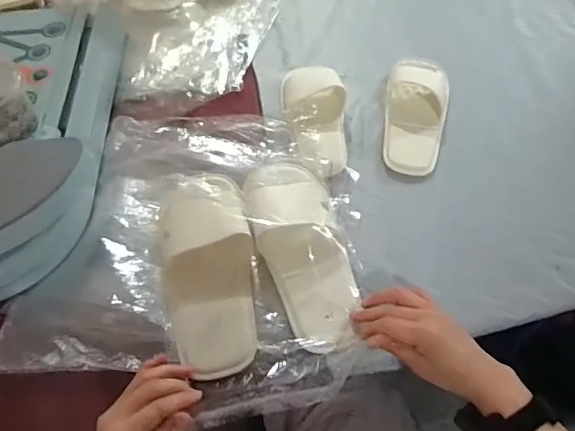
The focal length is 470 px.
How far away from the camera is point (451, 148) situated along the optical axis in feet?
2.303

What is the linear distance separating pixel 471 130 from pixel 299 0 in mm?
410

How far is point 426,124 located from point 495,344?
50.0cm

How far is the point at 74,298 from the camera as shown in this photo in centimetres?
59.2

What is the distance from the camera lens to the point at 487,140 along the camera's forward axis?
744 mm

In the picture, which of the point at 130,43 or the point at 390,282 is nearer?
the point at 390,282

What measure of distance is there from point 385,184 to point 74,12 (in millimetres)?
599

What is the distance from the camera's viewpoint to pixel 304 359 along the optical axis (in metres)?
0.528

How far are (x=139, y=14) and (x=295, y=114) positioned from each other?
36.2 centimetres

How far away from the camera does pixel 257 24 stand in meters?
0.858

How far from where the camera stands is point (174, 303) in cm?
57.0

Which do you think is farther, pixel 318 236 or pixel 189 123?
pixel 189 123

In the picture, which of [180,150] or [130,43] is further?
[130,43]

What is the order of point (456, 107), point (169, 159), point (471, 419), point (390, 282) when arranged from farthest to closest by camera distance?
1. point (456, 107)
2. point (169, 159)
3. point (390, 282)
4. point (471, 419)

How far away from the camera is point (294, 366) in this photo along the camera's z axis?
1.724ft

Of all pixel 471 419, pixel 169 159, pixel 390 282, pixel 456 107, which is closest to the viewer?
pixel 471 419

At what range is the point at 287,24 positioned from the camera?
2.822ft

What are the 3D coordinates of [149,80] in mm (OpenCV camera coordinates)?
(-227, -222, 787)

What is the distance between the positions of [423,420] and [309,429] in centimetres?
46.2

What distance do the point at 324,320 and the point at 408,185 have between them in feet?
0.774

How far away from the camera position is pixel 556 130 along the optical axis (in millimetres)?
775

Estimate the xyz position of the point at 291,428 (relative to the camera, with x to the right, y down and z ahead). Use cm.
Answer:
(0.5, 30.4, 67.1)

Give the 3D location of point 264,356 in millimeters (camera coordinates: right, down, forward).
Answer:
(-26, 159, 530)
